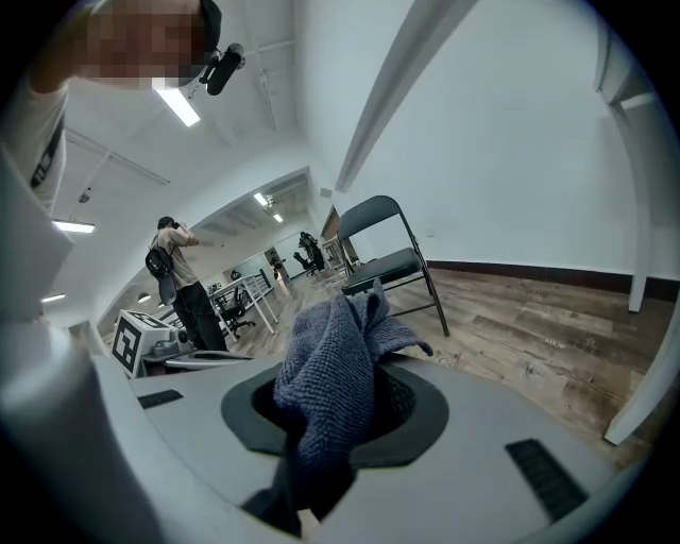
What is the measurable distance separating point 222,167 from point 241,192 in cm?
74.1

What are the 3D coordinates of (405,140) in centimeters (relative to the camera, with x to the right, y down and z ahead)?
(52.4, -100.6, 100.5)

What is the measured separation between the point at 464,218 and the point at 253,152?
11.540 ft

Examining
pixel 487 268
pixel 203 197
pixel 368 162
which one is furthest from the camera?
pixel 203 197

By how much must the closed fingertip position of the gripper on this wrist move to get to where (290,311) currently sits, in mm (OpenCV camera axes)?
(-724, 601, 2256)

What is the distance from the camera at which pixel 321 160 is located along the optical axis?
8.265ft

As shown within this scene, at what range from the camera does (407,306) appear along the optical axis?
109.8 centimetres

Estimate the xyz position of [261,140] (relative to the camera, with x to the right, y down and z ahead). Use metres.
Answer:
(-1.507, -2.539, 2.495)

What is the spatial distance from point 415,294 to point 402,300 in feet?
0.39

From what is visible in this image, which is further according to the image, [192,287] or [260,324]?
[260,324]

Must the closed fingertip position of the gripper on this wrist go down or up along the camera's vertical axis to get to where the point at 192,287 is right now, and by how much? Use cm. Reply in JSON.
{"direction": "down", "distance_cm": 12.8}

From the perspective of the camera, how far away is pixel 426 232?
135.7 cm

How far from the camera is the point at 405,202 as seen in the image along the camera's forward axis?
4.689ft

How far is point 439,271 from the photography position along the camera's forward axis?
1357 mm

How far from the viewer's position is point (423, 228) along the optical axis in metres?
1.38

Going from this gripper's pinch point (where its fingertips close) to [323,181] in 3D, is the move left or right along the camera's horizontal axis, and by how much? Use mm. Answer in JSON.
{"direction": "left", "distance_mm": 263}

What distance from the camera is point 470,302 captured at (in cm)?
77.2

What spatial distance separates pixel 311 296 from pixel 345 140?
2.31m

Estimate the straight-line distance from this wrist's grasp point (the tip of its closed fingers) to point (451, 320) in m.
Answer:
0.91

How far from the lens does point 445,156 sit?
31.34 inches

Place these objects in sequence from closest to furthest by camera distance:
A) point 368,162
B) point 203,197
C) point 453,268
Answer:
point 453,268 → point 368,162 → point 203,197

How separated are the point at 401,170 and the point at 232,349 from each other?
284.5cm

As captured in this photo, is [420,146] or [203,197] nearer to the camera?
[420,146]

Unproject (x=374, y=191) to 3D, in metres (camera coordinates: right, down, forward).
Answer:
(0.448, -0.959, 1.850)

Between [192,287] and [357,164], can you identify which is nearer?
[192,287]

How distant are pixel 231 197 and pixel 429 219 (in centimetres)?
313.4

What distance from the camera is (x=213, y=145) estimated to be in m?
2.16
